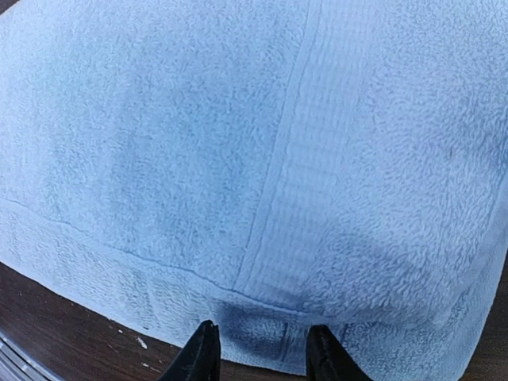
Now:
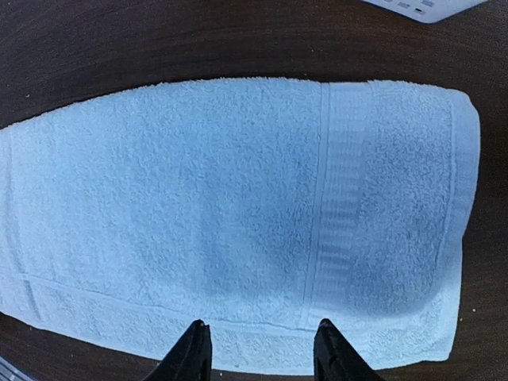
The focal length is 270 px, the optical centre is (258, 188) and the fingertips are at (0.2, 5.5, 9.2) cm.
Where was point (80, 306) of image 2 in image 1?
[5, 223]
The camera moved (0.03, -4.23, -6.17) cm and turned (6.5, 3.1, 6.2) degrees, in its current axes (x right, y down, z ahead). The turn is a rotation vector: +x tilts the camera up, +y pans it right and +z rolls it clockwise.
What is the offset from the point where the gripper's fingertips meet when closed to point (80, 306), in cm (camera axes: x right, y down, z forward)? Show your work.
Match in image 1: (5, 223)
Lens distortion: too large to triangulate
Estimated depth ≈ 16.7 cm
Right of the camera ≈ -14.1 cm
Down from the camera ≈ 9.3 cm
Offset = (right, down, depth) − fingertips = (-14.1, 9.3, 16.7) − (0.2, 5.5, 9.2) = (-14.3, 3.8, 7.5) cm
Between the fingers? no
